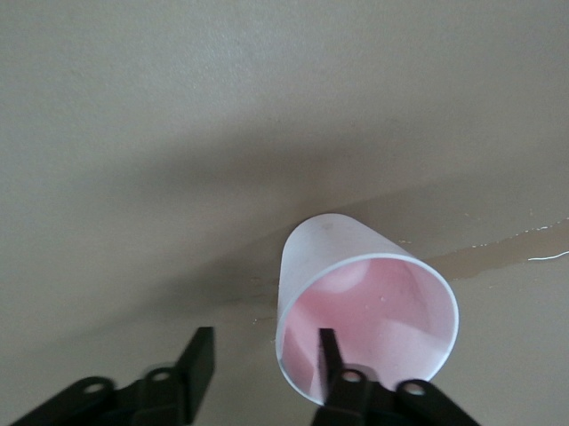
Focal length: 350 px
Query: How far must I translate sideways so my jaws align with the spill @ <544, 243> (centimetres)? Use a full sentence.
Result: The horizontal offset in the image from the tool tip to the spill @ <544, 243> is 18.9 centimetres to the right.
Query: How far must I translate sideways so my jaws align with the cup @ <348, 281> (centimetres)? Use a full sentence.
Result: The horizontal offset in the image from the tool tip to the cup @ <348, 281> is 5.0 centimetres to the right.
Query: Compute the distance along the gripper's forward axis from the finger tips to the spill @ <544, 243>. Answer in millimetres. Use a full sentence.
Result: The approach depth from the fingertips to the spill @ <544, 243> is about 77 millimetres.
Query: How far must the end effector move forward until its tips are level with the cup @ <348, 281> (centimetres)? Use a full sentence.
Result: In the pointing direction, the distance still to close between the jaws and the cup @ <348, 281> is 6.0 centimetres.
